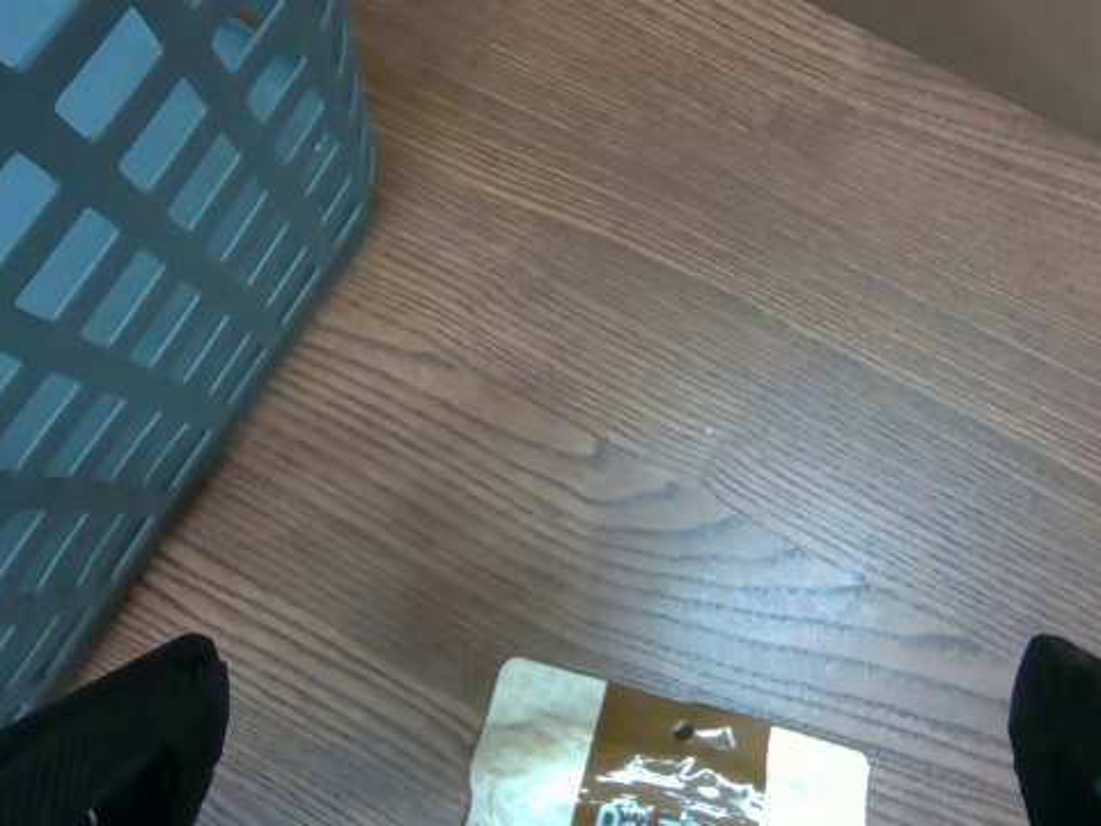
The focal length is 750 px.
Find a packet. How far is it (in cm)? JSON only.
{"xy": [602, 756], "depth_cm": 29.0}
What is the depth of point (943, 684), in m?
0.316
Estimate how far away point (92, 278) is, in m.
0.178
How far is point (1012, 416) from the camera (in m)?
0.342
